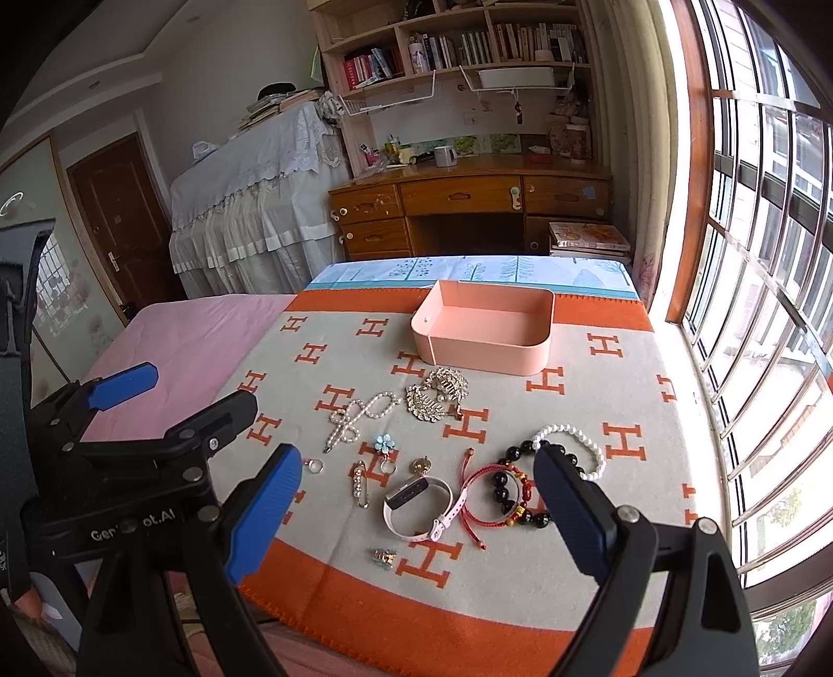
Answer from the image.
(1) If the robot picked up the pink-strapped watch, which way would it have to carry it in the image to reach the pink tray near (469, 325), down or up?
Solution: up
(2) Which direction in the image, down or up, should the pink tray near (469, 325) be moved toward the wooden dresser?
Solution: up
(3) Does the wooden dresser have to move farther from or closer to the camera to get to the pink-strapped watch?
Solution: closer
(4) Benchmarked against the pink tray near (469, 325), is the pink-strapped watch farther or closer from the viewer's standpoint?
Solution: closer
